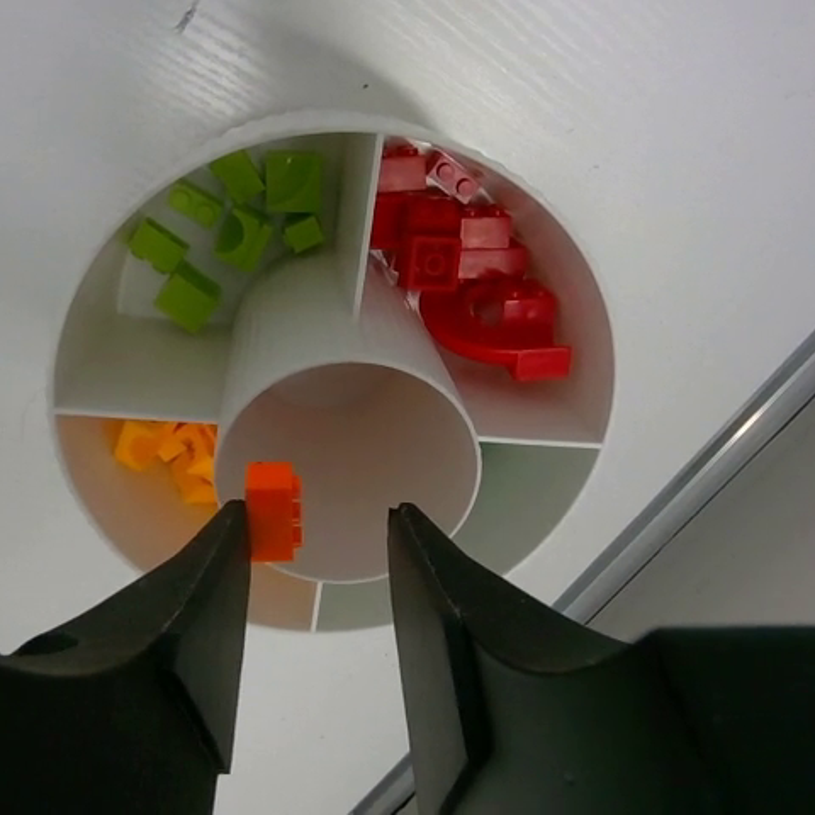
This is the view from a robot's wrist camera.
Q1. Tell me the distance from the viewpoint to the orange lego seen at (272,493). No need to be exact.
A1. 5 in

